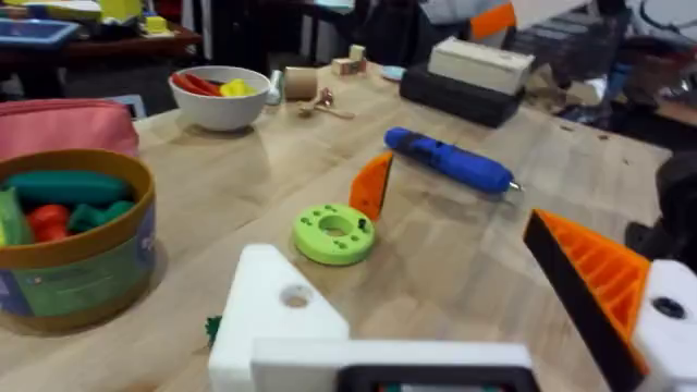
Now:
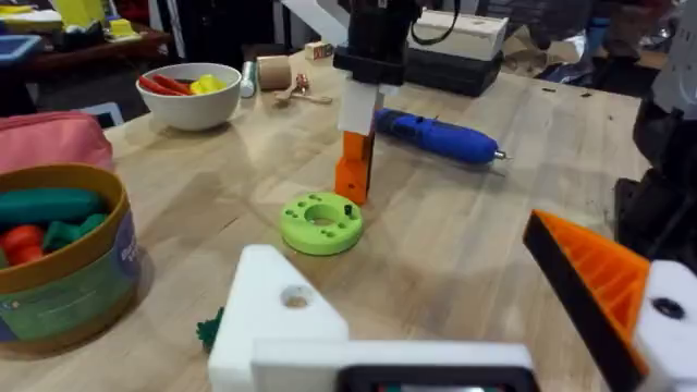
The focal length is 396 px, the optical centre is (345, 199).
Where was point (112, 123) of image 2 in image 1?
[134, 115]
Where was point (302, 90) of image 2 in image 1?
[326, 103]
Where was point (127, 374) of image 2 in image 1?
[134, 359]
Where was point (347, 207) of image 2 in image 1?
[362, 221]
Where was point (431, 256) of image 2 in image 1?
[439, 278]
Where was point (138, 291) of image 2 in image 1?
[151, 280]
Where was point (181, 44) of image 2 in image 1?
[209, 45]
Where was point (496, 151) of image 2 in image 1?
[510, 182]
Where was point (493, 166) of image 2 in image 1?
[507, 196]
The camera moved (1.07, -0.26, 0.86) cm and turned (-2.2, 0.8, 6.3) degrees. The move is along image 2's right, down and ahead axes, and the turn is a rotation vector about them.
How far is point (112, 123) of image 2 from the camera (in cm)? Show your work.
Same point in image 1: (134, 115)
Lens distortion: small
Corrected for the turn = (134, 115) rotated by (2.2, -0.8, -6.3) degrees = (116, 123)
Parallax in x = 116 - 112 = 4 px, too small to triangulate
Depth by eye ≈ 131.5 cm
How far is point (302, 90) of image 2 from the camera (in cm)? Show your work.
Same point in image 1: (326, 103)
Lens distortion: small
Corrected for the turn = (326, 103) rotated by (2.2, -0.8, -6.3) degrees = (309, 90)
Parallax in x = 309 - 302 = 7 px, too small to triangulate
Depth by eye ≈ 74.9 cm
